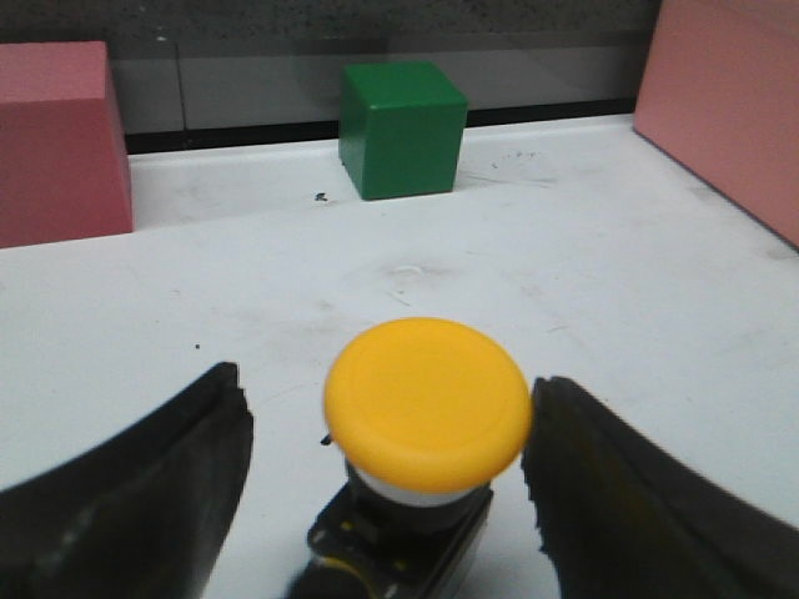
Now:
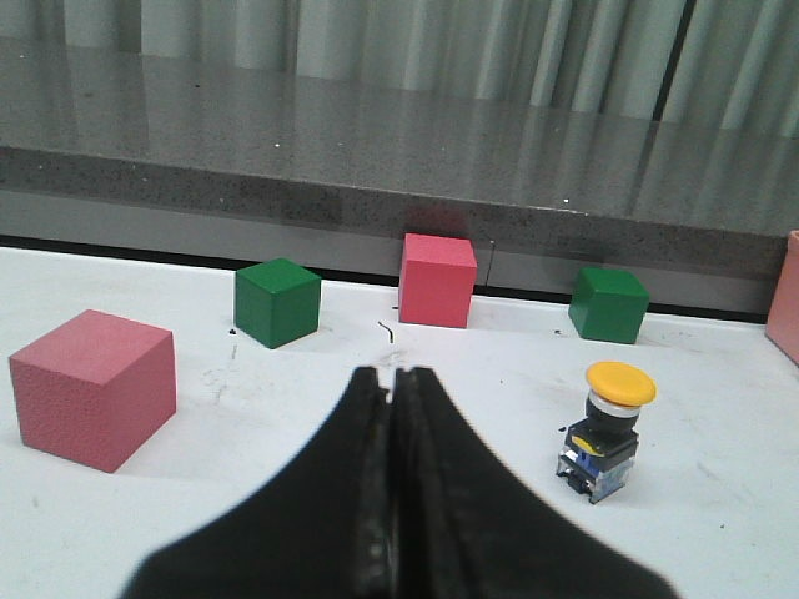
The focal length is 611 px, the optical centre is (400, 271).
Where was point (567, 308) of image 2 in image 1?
[336, 147]
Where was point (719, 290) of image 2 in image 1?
[567, 70]
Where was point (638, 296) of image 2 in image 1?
[449, 104]
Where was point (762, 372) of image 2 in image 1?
[647, 196]
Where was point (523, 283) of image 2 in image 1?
[252, 114]
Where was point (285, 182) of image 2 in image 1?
out of view
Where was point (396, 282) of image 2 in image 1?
out of view
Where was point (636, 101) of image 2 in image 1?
out of view
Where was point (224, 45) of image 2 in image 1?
out of view
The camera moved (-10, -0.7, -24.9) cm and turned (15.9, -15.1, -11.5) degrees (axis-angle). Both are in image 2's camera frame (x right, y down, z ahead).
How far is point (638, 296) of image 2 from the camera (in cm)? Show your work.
Same point in image 1: (449, 104)
Lens distortion: small
With the camera's turn undone = (449, 104) rotated by (-15.9, 15.1, 11.5) degrees = (631, 303)
Disparity in x = 631 − 638 = -7 px, too small to triangulate
Estimated depth ≈ 51.9 cm
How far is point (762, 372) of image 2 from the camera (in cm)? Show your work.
Same point in image 1: (647, 196)
Lens distortion: small
With the camera's turn undone = (647, 196) rotated by (-15.9, 15.1, 11.5) degrees = (863, 447)
Disparity in x = 863 − 762 = 101 px
Pixels from centre = 863 − 400 = 463 px
Depth = (focal length × move right − pixels from centre × move ahead) / disparity = (611 × (-10) − 463 × (-24.9)) / 101 = (-6110 − (-11528.7)) / 101 = 5418.7 / 101 = 53.7 cm
